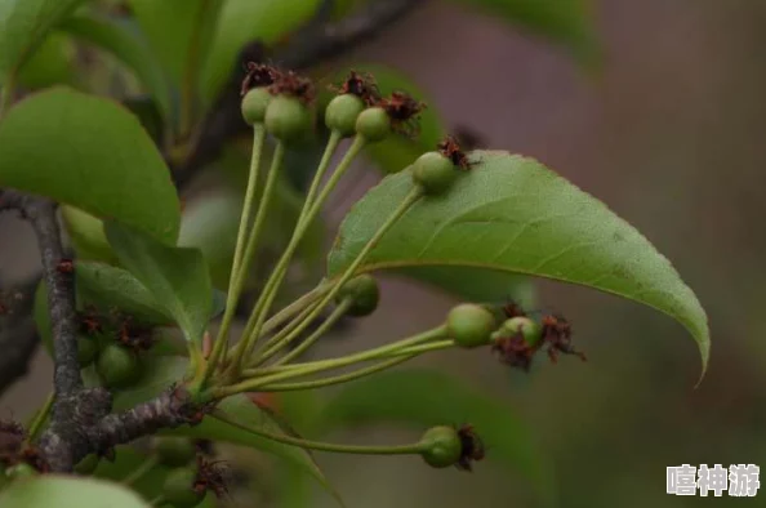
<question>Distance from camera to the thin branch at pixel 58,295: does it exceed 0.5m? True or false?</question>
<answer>False.</answer>
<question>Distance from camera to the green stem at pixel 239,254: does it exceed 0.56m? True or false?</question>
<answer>False.</answer>
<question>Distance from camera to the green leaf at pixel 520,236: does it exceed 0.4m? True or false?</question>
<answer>False.</answer>
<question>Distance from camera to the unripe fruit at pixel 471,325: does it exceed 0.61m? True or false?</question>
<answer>False.</answer>
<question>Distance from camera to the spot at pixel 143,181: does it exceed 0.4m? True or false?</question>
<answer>False.</answer>
